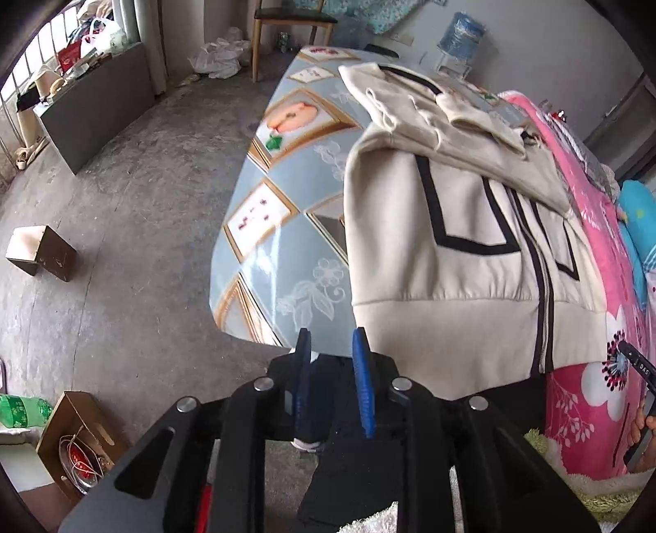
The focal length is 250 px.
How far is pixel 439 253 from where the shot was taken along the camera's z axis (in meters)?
0.205

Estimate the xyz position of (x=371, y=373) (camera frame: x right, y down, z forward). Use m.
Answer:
(0.016, 0.038, 0.084)

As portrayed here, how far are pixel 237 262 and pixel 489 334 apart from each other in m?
0.233

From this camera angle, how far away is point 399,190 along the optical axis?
227 millimetres

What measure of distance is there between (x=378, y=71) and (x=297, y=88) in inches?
5.42

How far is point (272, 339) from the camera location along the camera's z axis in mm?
170

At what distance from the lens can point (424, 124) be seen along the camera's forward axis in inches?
10.28

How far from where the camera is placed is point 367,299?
0.553 ft

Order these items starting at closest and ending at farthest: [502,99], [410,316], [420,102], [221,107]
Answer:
[410,316]
[420,102]
[502,99]
[221,107]

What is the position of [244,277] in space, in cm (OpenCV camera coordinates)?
(-6.8, 0.9, 19.9)

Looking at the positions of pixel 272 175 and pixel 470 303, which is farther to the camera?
pixel 272 175

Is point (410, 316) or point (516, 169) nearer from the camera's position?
point (410, 316)

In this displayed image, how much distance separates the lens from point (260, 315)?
0.180m

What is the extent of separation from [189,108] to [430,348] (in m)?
1.302

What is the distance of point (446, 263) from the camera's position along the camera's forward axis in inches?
7.86

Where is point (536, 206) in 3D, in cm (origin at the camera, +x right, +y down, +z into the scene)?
(33.7, -10.2, 29.8)

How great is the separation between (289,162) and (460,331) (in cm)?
22.1

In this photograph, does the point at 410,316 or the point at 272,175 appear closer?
the point at 410,316

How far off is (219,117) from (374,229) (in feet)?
3.477

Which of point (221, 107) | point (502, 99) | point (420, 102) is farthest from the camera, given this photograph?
point (221, 107)

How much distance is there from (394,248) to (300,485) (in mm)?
643

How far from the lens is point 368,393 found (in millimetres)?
74

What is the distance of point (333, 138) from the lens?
25.2 centimetres
